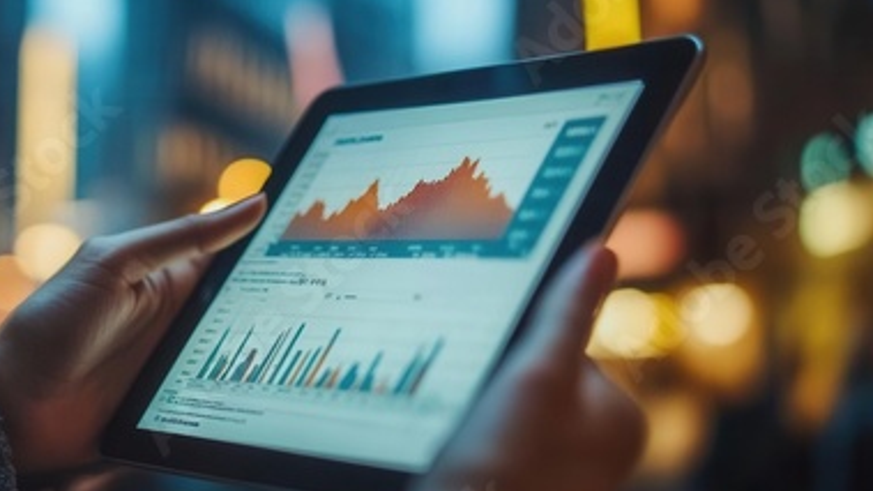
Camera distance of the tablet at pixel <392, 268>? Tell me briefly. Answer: 67.9 cm.
